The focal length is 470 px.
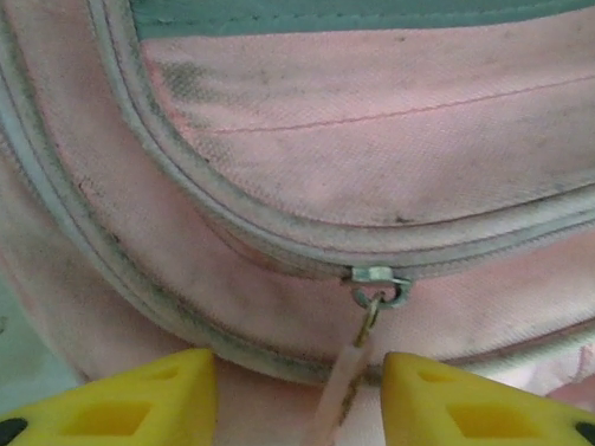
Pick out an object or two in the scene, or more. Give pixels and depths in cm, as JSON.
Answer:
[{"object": "metal slider", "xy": [381, 278], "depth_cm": 8.8}]

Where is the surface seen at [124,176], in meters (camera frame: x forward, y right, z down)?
(0.090, -0.034, -0.009)

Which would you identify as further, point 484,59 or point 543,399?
point 484,59

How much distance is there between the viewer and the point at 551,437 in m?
0.06

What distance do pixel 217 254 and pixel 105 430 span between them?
0.04 meters

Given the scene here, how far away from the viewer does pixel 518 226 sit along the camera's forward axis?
0.09m

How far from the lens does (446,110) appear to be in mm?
100

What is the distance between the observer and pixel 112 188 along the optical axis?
9.0 centimetres

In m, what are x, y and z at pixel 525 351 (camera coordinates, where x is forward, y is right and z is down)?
(0.106, 0.052, 0.029)

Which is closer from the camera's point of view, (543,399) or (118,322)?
(543,399)

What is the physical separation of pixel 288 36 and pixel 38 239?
0.07 m

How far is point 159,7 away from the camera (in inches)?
3.06

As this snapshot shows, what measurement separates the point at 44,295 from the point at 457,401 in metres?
0.09

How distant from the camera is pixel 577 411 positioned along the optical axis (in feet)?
0.23

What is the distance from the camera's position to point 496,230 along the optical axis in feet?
0.29

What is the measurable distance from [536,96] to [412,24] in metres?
0.04

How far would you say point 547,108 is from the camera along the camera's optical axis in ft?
0.34
